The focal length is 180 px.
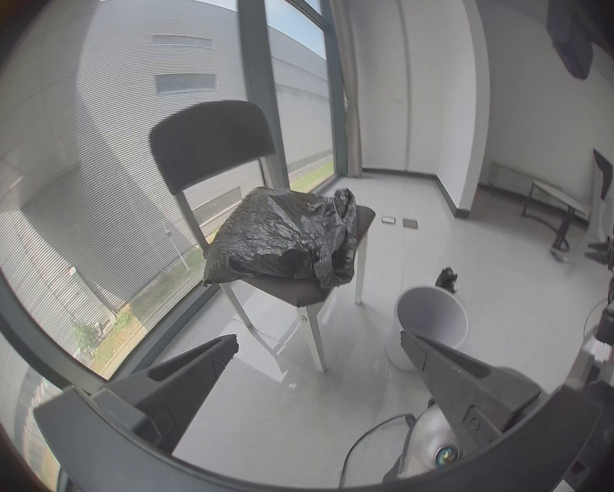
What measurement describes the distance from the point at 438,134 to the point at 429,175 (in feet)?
1.900

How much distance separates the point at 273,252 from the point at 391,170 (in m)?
2.664

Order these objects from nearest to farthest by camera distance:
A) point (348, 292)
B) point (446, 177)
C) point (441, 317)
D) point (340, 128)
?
point (441, 317) < point (348, 292) < point (446, 177) < point (340, 128)

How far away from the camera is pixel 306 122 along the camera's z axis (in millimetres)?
1522

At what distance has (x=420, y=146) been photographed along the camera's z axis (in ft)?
6.475

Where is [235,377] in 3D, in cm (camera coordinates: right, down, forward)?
(-26.4, 47.4, 53.1)

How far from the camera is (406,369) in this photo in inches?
18.25

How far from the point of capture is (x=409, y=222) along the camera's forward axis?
4.104 feet

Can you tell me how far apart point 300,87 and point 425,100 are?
1.650 metres

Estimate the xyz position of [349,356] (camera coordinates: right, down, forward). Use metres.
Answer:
(0.150, 0.397, 0.564)

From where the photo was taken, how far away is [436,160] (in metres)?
1.960

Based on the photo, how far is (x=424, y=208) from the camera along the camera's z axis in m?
1.432

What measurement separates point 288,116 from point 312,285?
1.497m

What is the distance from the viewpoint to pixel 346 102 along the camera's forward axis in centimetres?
185.7

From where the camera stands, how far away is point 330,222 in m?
0.426

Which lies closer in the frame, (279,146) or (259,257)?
(259,257)

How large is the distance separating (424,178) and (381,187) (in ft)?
2.932

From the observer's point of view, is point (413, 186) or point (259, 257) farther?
point (413, 186)

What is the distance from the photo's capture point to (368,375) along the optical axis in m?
0.497

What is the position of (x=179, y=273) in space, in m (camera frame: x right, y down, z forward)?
(-0.628, 0.134, 0.766)

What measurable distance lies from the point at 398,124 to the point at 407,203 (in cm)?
131.5

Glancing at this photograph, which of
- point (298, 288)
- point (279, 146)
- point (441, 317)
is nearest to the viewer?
point (298, 288)
